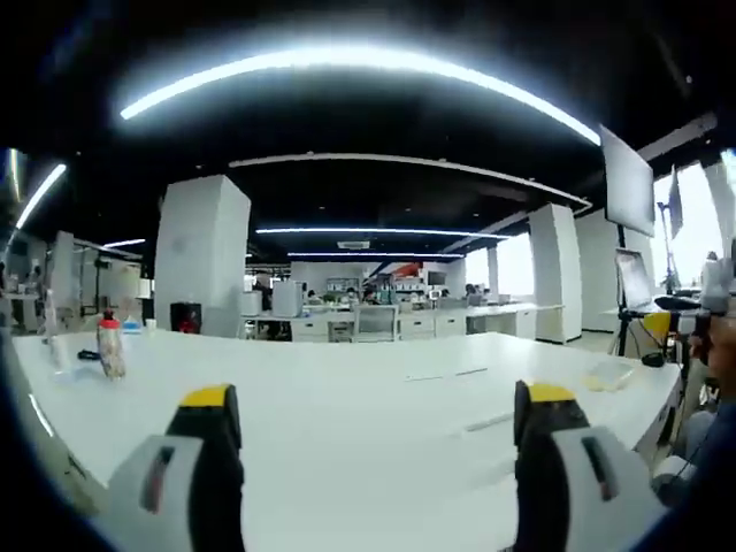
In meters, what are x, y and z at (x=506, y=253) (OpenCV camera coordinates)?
(3.550, -0.573, 5.769)

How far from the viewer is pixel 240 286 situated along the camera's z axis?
3.224m

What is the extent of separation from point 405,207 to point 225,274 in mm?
3351

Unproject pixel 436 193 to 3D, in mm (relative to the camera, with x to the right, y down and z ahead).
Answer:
(1099, -1419, 3978)

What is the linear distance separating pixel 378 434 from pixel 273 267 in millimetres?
5744

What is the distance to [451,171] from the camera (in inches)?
129.08

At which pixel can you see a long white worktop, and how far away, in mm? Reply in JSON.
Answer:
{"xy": [380, 403], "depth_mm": 507}

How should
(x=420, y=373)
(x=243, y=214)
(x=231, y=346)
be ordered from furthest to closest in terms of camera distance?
(x=243, y=214), (x=231, y=346), (x=420, y=373)

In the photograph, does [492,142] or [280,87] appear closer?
[280,87]

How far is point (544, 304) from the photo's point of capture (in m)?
3.865

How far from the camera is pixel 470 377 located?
2.054 feet

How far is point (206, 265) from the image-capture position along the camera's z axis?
2425 millimetres

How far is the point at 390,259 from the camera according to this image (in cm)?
577.1

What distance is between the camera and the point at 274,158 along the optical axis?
2.616 metres

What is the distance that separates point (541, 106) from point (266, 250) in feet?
19.536

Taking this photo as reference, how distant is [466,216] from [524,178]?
189.3 centimetres

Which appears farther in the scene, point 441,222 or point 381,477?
point 441,222

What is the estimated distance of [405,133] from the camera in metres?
2.512
